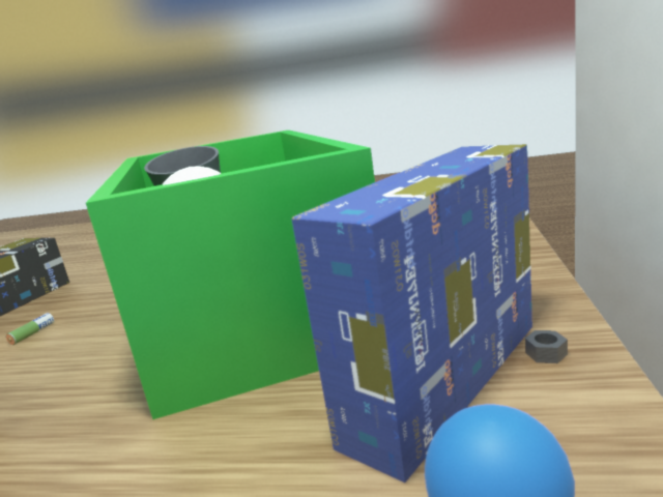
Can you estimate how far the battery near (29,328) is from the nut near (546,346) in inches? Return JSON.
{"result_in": 21.0}
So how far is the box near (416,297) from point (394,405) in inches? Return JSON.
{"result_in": 2.3}
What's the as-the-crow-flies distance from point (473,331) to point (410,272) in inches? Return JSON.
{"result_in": 3.8}
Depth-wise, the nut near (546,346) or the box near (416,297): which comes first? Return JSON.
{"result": "box"}
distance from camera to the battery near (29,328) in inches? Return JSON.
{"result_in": 22.2}
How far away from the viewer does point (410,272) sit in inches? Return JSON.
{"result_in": 10.6}
